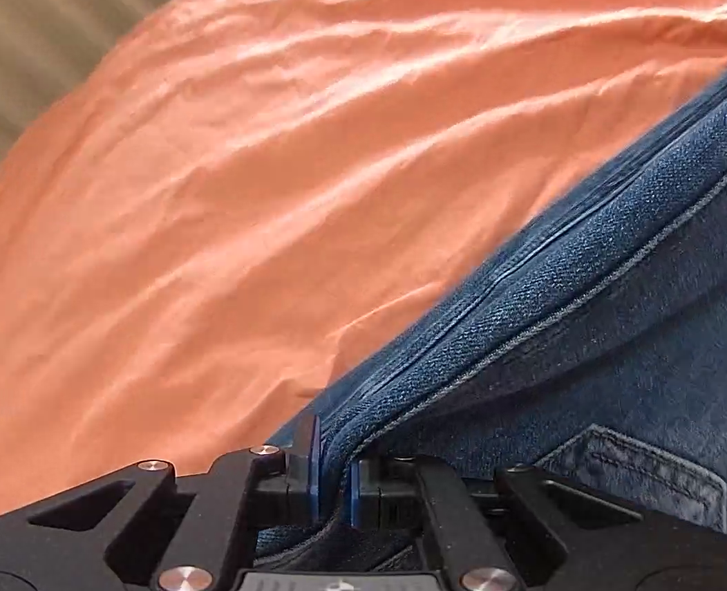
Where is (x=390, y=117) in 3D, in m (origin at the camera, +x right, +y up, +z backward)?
(0.017, 0.113, -0.314)

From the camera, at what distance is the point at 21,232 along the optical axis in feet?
1.810

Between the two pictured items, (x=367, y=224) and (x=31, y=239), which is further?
(x=31, y=239)

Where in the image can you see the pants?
(647,330)

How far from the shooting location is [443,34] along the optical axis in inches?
13.33

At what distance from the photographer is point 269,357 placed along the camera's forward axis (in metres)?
0.274

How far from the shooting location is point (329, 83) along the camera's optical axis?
0.368 m

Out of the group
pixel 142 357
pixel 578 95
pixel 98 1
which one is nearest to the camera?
pixel 578 95

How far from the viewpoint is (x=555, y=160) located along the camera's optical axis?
0.855 ft

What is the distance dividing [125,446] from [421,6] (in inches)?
15.82

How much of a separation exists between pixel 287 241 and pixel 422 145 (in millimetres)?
97

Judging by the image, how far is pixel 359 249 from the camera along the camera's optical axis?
0.281 metres

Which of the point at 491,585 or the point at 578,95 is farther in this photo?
the point at 578,95

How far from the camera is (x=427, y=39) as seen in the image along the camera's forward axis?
0.344 m

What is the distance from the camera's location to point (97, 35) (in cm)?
113.4

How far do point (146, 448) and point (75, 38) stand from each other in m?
1.309

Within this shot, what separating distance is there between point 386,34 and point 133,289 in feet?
0.927

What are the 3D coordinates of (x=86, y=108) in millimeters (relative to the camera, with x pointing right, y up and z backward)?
(-406, 279, -644)
